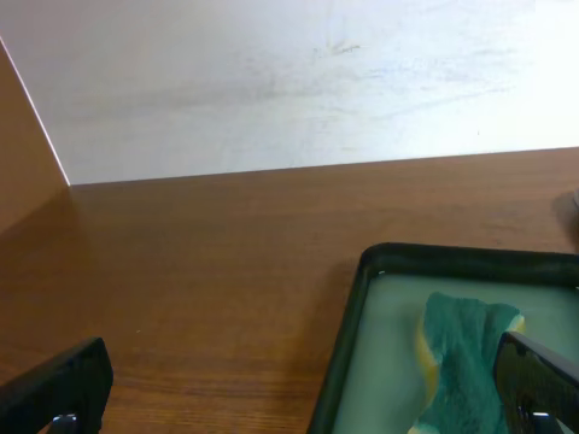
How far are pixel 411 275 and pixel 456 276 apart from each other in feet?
0.125

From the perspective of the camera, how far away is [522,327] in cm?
27.3

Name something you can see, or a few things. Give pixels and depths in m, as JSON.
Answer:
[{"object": "sponge", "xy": [463, 350], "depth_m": 0.251}]

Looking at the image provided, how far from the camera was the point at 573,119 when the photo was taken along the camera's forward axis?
1.728 feet

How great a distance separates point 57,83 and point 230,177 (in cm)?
32.1

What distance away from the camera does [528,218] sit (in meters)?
0.425

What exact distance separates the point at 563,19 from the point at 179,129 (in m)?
0.562

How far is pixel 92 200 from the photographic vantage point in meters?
0.646

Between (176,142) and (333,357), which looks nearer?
(333,357)

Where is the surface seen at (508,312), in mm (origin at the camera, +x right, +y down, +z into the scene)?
(157, 69, 273)

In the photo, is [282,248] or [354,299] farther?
[282,248]

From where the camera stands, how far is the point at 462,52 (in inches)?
20.19

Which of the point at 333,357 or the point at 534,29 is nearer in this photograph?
the point at 333,357

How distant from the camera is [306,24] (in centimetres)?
53.4

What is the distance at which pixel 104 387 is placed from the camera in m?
0.094

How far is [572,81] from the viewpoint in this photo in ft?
1.653

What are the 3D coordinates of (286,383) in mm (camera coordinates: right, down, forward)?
(-2, 121, 283)

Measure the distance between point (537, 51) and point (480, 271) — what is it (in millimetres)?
353
